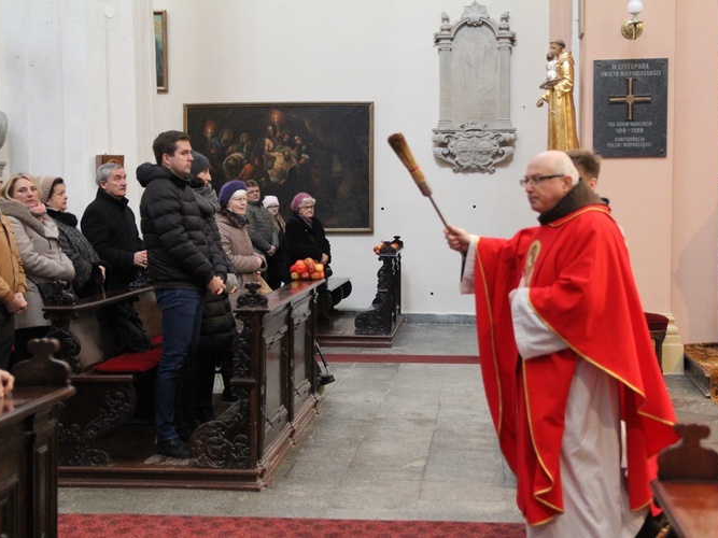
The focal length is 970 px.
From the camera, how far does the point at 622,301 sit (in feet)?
12.1

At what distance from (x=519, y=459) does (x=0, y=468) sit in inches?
75.7

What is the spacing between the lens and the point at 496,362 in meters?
4.03

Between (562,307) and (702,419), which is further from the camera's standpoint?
(702,419)

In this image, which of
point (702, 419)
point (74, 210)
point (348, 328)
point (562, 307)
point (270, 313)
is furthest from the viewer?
point (348, 328)

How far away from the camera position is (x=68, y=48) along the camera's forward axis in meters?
9.23

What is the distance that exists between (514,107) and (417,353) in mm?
4022

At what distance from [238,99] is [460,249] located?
949cm

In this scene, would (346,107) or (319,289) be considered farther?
(346,107)

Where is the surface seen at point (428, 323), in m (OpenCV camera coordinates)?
(0.93, 0.73, 12.90)

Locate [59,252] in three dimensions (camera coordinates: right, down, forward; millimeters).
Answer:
(-1923, -107, 6197)

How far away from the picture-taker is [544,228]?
3.92 meters

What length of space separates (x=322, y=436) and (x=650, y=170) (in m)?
4.31

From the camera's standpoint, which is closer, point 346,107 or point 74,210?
point 74,210

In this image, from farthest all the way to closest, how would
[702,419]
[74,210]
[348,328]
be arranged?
[348,328], [74,210], [702,419]

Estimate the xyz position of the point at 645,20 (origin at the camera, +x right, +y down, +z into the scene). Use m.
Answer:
(2.64, -2.29, 8.91)

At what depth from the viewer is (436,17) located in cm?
1266

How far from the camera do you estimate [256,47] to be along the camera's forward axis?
513 inches

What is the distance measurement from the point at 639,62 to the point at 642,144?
756 millimetres

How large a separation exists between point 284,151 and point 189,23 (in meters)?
2.19

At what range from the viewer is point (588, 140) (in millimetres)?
9113

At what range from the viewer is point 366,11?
12.8m

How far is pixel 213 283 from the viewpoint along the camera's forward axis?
5496 millimetres
